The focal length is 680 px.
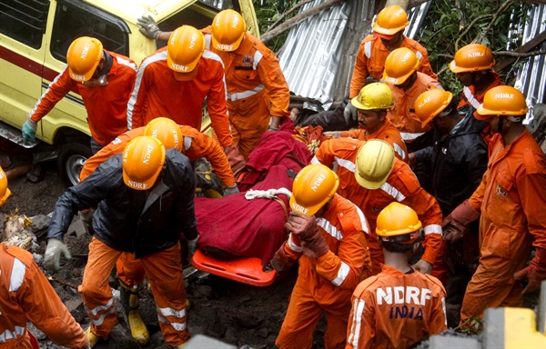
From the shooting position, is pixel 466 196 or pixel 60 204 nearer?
pixel 60 204

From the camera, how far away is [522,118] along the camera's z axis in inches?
185

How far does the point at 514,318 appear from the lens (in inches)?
102

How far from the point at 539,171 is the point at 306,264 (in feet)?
5.41

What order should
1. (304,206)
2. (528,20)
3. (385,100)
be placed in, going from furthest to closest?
(528,20)
(385,100)
(304,206)

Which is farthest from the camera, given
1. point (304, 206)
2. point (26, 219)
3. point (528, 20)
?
point (528, 20)

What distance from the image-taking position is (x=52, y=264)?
14.6 ft

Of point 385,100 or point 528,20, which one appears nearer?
point 385,100

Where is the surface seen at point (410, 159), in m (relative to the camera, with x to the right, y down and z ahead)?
(1.18, -0.13, 5.79)

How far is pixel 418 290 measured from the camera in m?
3.85

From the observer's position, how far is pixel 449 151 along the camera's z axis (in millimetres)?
5195

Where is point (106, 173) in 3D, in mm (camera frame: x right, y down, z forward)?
(-1110, -9, 4500)

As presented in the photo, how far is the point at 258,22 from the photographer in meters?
9.09

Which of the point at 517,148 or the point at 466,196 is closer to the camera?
the point at 517,148

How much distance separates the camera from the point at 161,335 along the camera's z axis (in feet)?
18.4

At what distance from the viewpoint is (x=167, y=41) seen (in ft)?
19.7

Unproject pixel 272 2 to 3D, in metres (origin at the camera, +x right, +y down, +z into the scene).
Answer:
(-0.01, -2.33, 9.16)

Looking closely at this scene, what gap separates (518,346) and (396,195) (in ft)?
8.16

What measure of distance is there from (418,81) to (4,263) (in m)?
3.89

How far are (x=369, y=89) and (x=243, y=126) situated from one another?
1.83 meters

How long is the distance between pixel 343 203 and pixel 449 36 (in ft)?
14.0

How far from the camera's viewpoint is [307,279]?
4586 millimetres

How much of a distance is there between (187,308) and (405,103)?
8.60 feet
